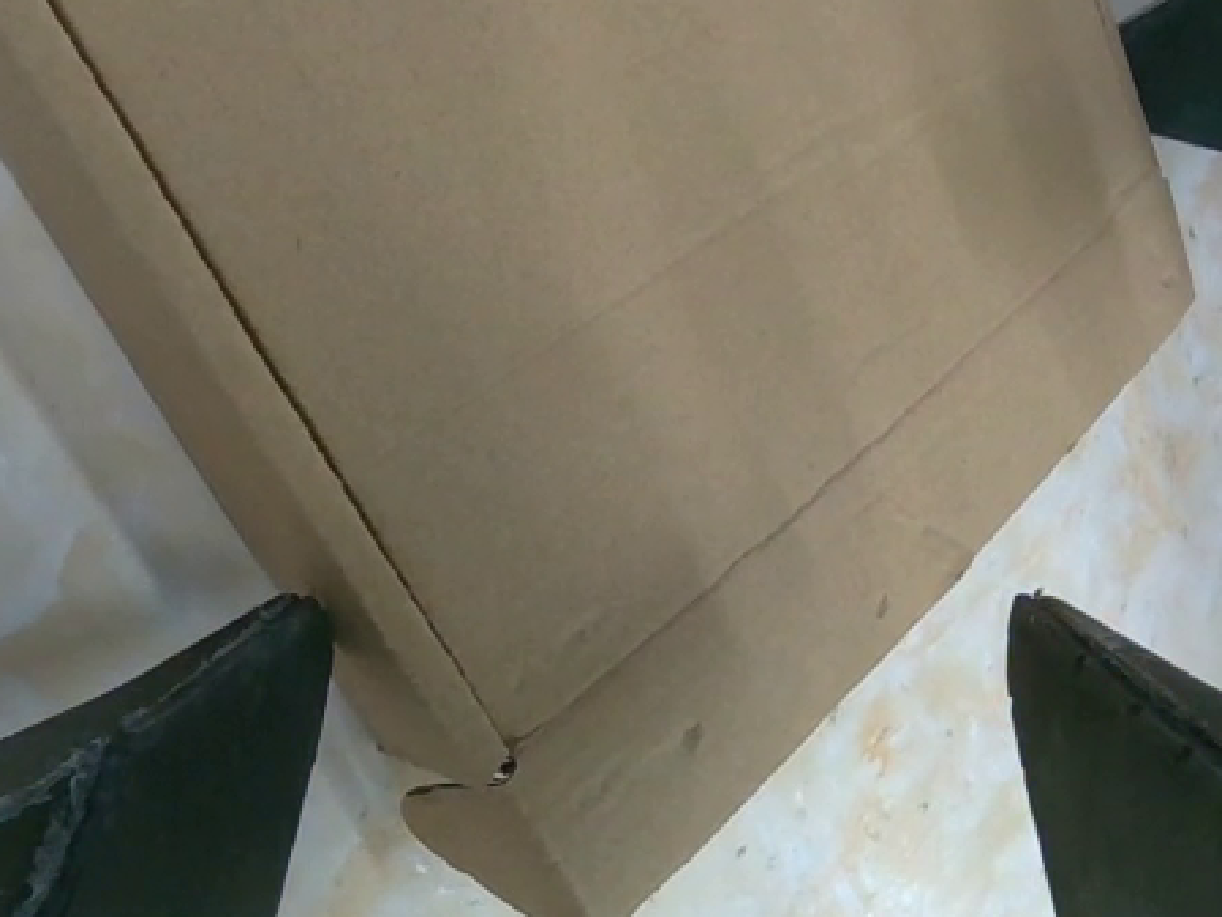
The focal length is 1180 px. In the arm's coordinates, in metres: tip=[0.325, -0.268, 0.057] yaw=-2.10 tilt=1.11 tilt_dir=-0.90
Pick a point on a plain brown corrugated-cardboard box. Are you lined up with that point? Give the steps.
Plain brown corrugated-cardboard box: at (575, 151)
Where the gripper would land, going straight down: (619, 628)
Error right in the picture ≈ -0.010 m
Error up in the picture ≈ 0.064 m
Picture right, in the arm's axes = (cos(yaw), sin(yaw)) = (cos(-2.10), sin(-2.10)) = (-0.505, -0.863)
Picture up, in the arm's axes = (-sin(yaw), cos(yaw)) = (0.863, -0.505)
Move = error right * picture right + error up * picture up = -0.010 * (-0.505, -0.863) + 0.064 * (0.863, -0.505) = (0.060, -0.024) m
Target = tip + move = (0.325, -0.268) + (0.060, -0.024) = (0.385, -0.292) m
Distance to move = sqrt(0.060^2 + (-0.024)^2) = 0.065 m
Lined up (within 0.02 m)? 0.065 >= 0.02, so no
